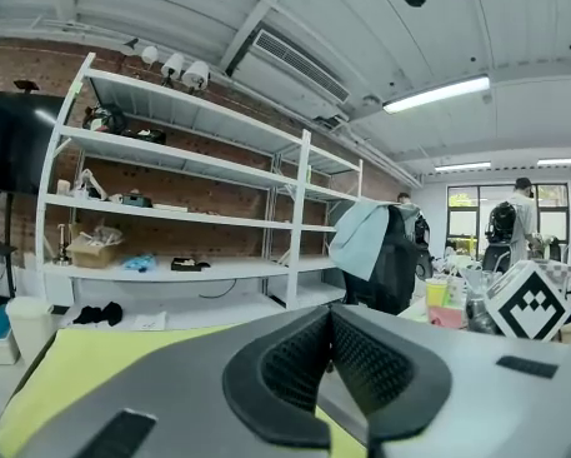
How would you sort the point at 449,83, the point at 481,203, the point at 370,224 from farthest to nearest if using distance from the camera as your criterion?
the point at 481,203, the point at 449,83, the point at 370,224

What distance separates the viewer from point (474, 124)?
69.62 inches

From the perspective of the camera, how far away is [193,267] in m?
1.379

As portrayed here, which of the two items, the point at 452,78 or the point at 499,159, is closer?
the point at 452,78

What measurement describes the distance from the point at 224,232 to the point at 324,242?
1.459 metres

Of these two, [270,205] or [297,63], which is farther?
[270,205]

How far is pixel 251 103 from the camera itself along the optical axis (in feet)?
6.783

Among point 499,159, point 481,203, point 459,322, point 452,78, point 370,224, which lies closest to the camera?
point 459,322

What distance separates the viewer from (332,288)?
246.9 centimetres

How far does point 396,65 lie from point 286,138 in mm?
1518

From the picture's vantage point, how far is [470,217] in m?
3.581

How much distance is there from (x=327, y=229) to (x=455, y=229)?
464.1 centimetres

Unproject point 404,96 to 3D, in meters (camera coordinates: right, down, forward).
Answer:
(1.216, -1.434, 1.476)

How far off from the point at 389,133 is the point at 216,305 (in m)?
3.734

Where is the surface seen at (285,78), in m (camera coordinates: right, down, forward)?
(-0.068, -1.588, 1.673)

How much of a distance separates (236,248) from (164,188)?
96.7cm

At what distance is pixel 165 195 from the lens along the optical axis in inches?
67.91

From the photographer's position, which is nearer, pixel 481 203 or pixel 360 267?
pixel 360 267

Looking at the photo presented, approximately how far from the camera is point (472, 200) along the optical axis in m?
3.493

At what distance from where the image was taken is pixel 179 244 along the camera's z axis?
5.999 ft

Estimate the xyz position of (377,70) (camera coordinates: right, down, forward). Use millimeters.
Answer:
(974, -1826, 1555)

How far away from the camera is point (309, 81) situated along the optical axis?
1.768 m

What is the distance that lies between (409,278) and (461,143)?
147.15 inches
